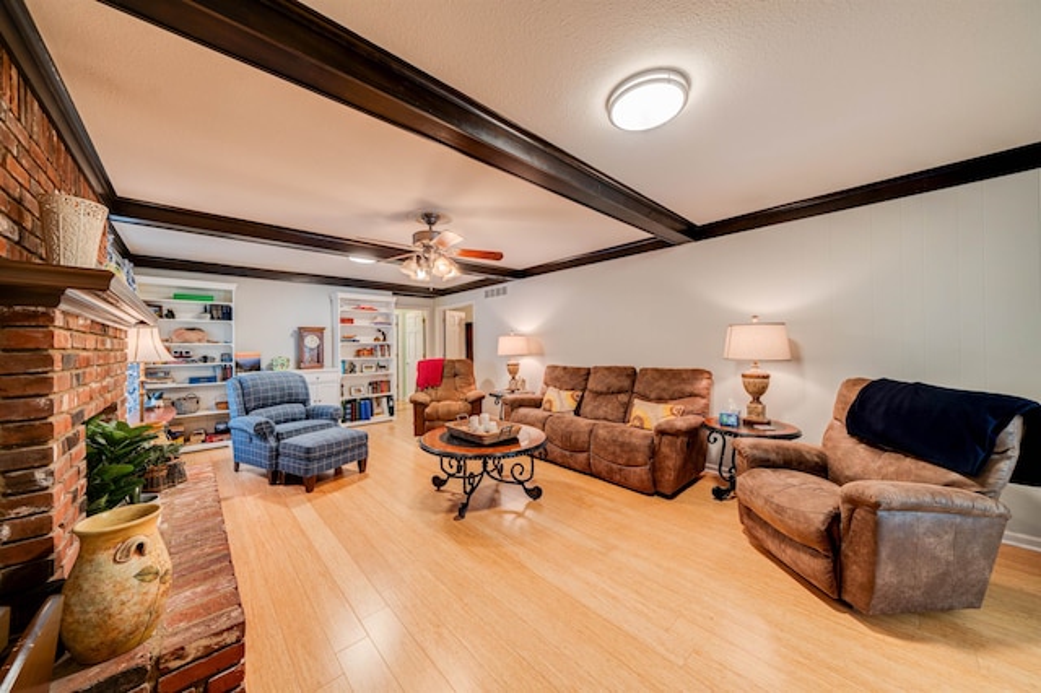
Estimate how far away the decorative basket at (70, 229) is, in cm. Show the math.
Opposite edges: (74, 195), (74, 267)
True size ≈ 23.0 cm
Size in the image = 267 - 195 = 72 px
Focal length ≈ 370 px
Distance = focal length × true size / size in the image = 370 × 23.0 / 72 = 118.2 cm
